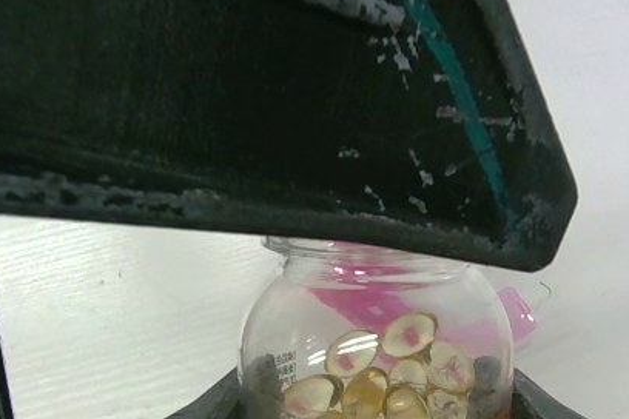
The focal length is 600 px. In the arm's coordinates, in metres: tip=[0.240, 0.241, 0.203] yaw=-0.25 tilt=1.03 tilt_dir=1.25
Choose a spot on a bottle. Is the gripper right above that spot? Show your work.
Bottle: pixel (376, 356)
Where the gripper would land: (378, 365)
Gap right in the image ≈ -0.006 m
Gap up in the image ≈ -0.001 m
Image right, in the arm's axes = (cos(yaw), sin(yaw)) = (cos(-0.25), sin(-0.25)) = (0.969, -0.247)
Image up, in the arm's axes = (-sin(yaw), cos(yaw)) = (0.247, 0.969)
Move = gap right × image right + gap up × image up = -0.006 × (0.969, -0.247) + (-0.001) × (0.247, 0.969) = (-0.006, 0.001) m
New position = tip + move = (0.240, 0.241) + (-0.006, 0.001) = (0.234, 0.242) m
Distance to move = √((-0.006)² + 0.001²) = 0.006 m
Lined up (within 0.02 m)? 0.006 < 0.02, so yes
